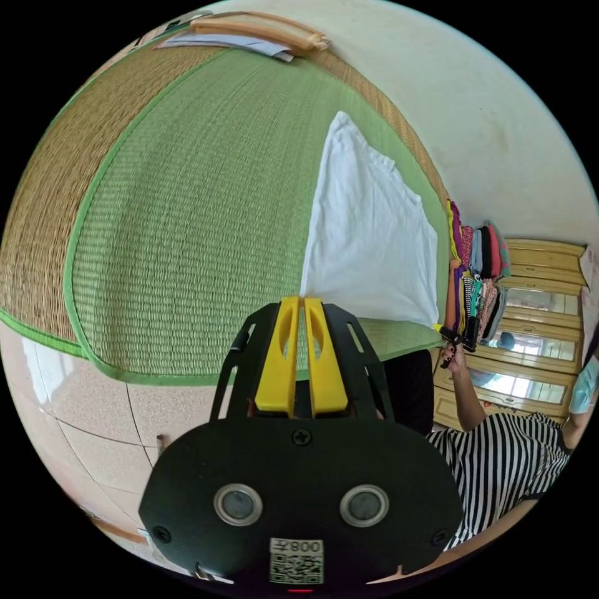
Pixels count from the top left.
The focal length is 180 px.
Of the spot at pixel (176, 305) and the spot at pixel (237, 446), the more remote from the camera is the spot at pixel (176, 305).
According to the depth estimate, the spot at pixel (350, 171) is 31.3 cm from the camera.
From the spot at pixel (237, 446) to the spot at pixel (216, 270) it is 21.7 cm.
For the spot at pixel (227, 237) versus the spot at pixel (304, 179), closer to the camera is the spot at pixel (227, 237).
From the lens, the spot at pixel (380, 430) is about 4.7 cm away.
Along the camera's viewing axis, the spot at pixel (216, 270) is 21.6 cm out.
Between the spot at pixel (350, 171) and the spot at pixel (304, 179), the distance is 12.0 cm.
